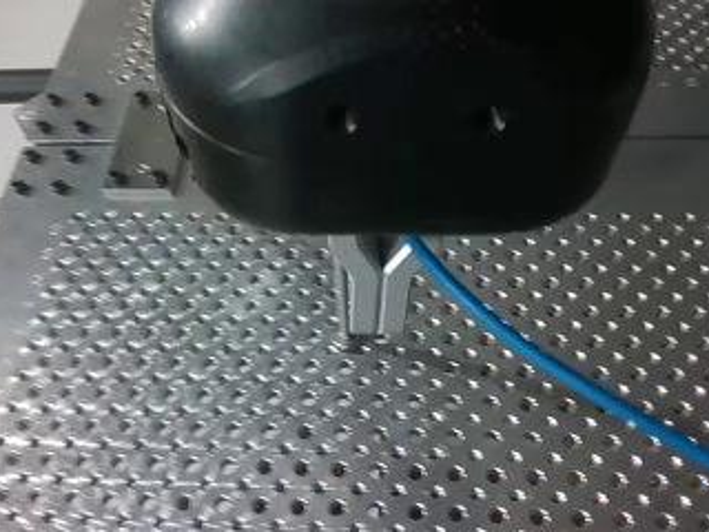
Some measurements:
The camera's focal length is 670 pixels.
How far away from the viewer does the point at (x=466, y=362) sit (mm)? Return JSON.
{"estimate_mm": 384}
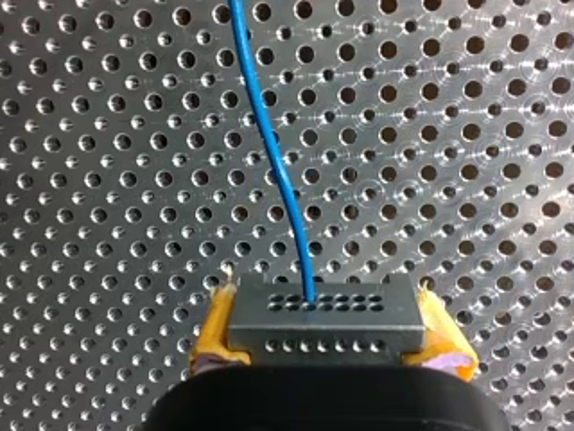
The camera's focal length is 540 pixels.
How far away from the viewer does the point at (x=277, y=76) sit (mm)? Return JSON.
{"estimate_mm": 272}
